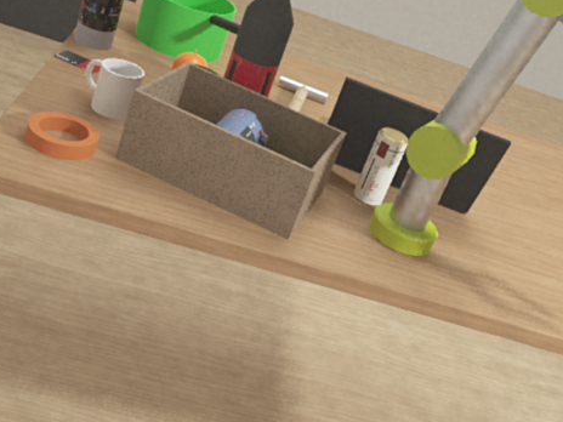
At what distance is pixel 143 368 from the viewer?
7.051 feet

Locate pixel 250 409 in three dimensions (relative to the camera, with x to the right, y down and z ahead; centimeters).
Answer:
(-7.9, 51.3, 214.8)

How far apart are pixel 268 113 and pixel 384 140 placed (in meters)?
0.201

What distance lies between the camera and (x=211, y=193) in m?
1.247

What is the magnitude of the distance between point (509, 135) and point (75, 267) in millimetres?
1285

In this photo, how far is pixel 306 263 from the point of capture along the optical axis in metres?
1.196

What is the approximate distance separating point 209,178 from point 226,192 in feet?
0.108

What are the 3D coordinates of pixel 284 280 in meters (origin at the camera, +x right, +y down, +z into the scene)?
(0.011, 0.230, 2.715)

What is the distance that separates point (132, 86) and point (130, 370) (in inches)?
38.75

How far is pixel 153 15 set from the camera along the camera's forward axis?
1709mm

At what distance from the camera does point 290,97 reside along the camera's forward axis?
1.761 metres

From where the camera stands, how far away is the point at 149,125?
1235 mm

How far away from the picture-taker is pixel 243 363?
7.524 feet

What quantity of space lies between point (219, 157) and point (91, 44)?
0.551 meters

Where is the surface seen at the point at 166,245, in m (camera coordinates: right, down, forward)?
(-0.371, 0.111, 2.664)

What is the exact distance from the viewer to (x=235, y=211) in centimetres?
124.6

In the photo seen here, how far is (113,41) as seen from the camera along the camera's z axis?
1695 mm
